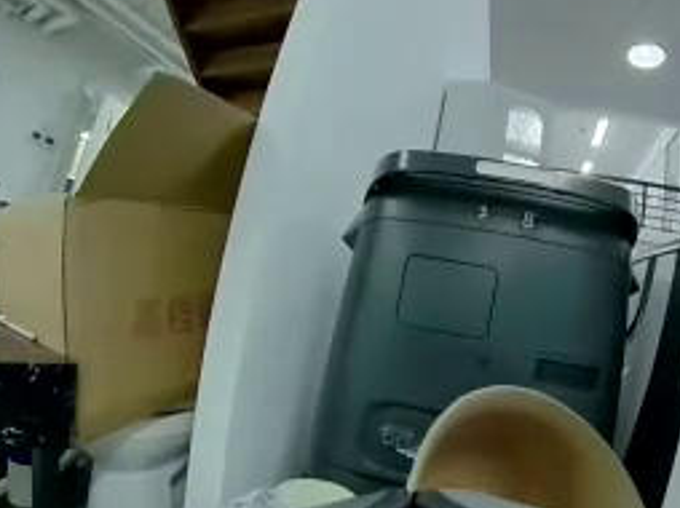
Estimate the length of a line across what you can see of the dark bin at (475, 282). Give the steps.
Real size ≈ 51.4 cm
Edges: (339, 314), (622, 344)
Size in the image = sqrt((622 - 339)^2 + (344 - 314)^2) = 285 px
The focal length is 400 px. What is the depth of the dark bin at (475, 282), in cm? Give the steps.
Depth = focal length * real size / size in the image = 400 * 51.4 / 285 = 72.1 cm
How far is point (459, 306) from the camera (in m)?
0.669
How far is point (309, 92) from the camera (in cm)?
79.9
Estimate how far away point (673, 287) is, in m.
0.876
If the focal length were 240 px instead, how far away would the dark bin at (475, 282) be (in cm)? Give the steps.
Depth = focal length * real size / size in the image = 240 * 51.4 / 285 = 43.3 cm
